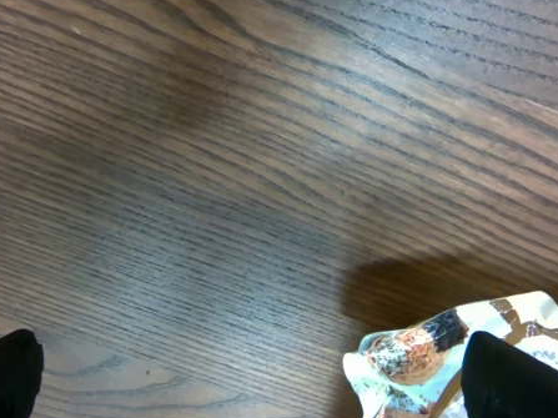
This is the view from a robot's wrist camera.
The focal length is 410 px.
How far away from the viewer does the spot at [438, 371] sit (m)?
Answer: 0.144 metres
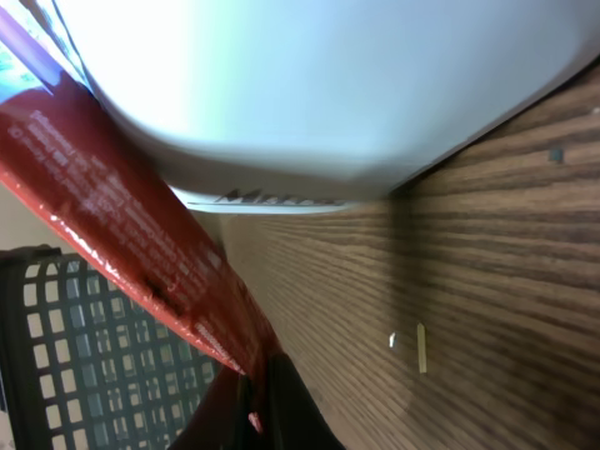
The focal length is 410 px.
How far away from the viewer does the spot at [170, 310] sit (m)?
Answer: 0.069 metres
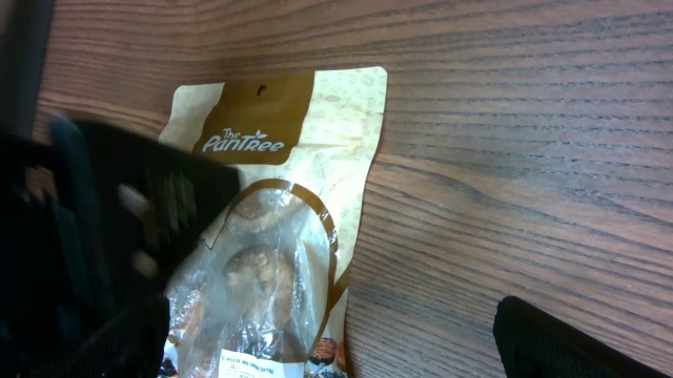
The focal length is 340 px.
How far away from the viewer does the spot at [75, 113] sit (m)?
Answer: 0.292 metres
